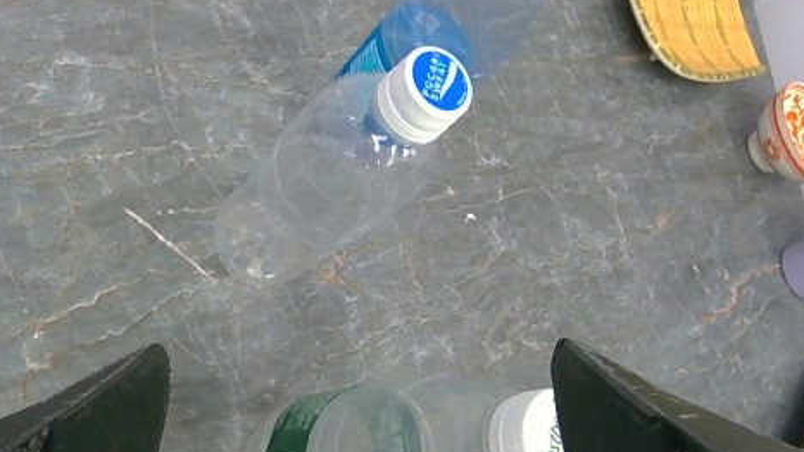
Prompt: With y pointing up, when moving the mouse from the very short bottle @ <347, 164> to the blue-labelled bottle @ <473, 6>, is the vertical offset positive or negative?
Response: positive

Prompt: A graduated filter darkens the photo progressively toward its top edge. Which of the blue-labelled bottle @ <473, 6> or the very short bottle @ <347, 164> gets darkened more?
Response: the blue-labelled bottle

